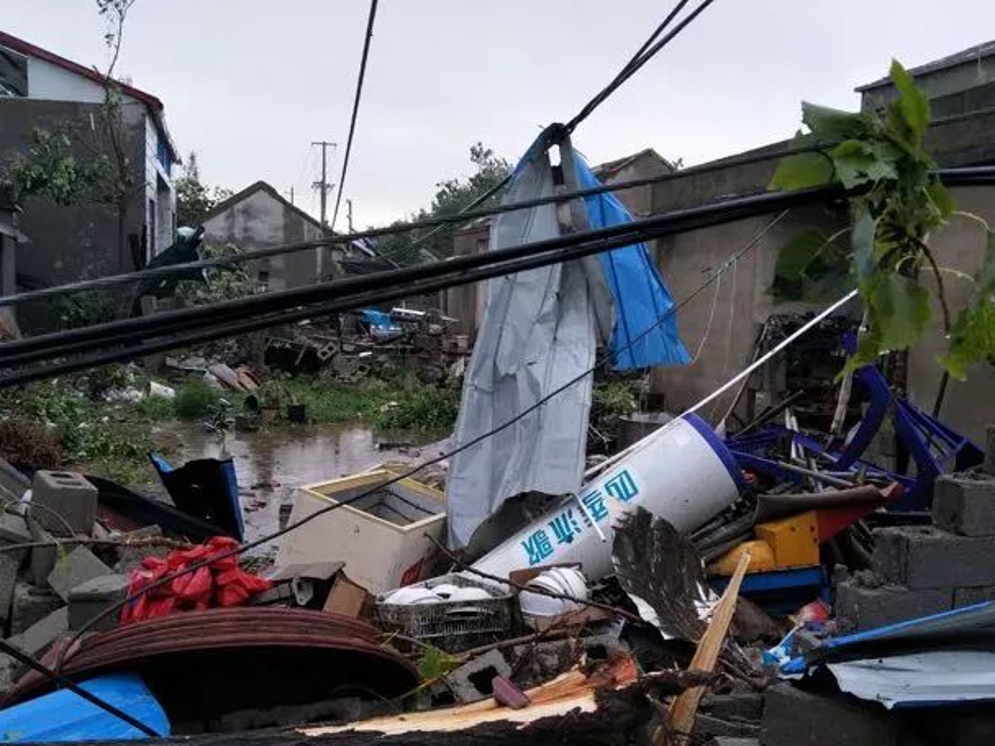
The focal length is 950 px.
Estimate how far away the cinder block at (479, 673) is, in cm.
491.8
